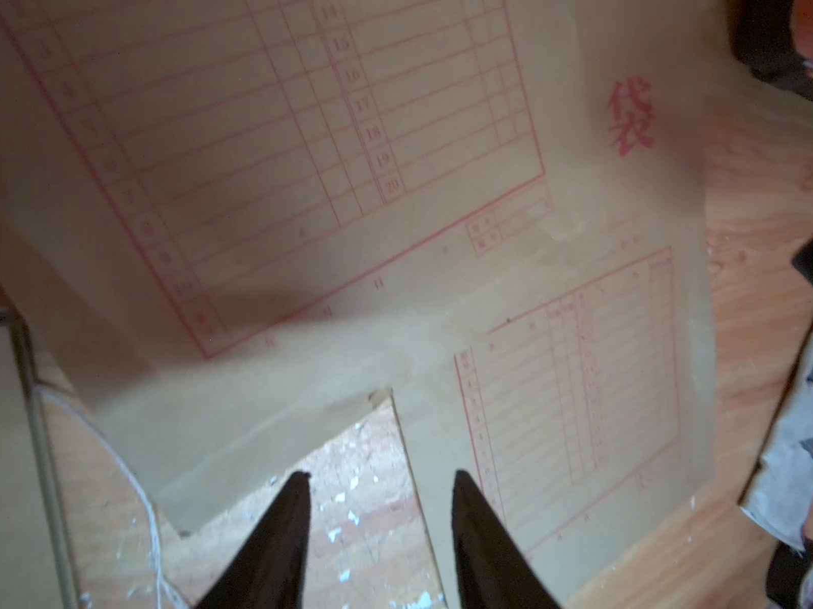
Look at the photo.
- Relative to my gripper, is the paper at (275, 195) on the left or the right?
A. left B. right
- A. left
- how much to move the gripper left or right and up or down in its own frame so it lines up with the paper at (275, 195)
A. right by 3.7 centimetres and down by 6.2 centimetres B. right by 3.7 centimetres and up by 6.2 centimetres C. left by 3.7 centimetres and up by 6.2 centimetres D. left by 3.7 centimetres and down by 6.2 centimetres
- C. left by 3.7 centimetres and up by 6.2 centimetres
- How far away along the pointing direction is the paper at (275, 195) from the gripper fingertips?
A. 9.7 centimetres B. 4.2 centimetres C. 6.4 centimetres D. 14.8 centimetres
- C. 6.4 centimetres
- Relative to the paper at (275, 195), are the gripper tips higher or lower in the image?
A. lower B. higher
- A. lower
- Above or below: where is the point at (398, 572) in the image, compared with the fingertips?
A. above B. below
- B. below
